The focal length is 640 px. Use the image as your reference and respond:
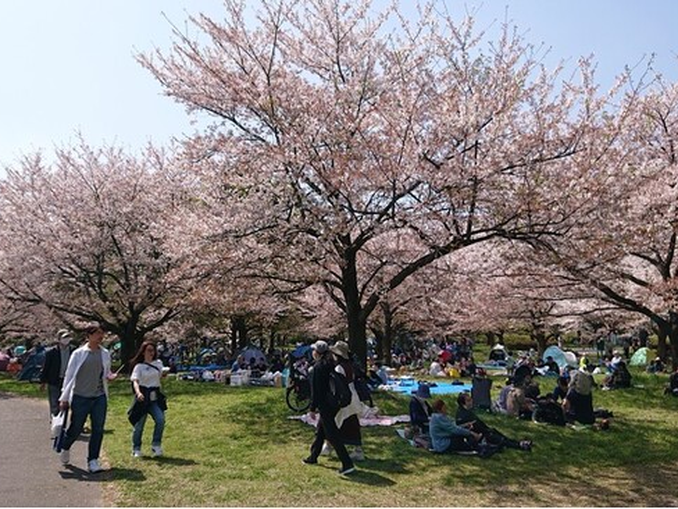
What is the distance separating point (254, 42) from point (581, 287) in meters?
11.6

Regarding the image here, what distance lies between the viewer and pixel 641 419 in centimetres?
1242

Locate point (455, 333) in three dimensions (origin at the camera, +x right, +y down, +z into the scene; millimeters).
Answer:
(6864, 4668, 38596)

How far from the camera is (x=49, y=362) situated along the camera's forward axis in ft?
29.0

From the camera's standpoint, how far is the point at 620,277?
1650 cm

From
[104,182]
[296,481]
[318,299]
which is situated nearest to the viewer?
[296,481]

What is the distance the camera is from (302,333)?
3847 centimetres

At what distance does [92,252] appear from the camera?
19979 mm

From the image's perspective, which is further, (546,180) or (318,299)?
(318,299)

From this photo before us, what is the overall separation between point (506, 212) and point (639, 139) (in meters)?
6.76

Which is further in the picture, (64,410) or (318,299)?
(318,299)

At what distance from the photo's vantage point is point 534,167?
1144 cm

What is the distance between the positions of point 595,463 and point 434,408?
2185 millimetres

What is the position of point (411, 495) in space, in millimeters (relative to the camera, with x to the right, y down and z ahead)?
(729, 2428, 6507)

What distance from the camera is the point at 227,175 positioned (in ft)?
42.0

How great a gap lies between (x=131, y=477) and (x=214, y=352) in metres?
29.1

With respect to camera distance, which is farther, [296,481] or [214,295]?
[214,295]

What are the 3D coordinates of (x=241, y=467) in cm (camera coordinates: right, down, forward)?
(-115, 250, 745)

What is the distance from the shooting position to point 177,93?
1301 cm

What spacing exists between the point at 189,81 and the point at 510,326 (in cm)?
2234

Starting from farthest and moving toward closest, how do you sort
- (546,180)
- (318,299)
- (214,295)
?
(318,299) > (214,295) > (546,180)

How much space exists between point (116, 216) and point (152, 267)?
6.54 feet

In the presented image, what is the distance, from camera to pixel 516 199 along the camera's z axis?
1110 centimetres
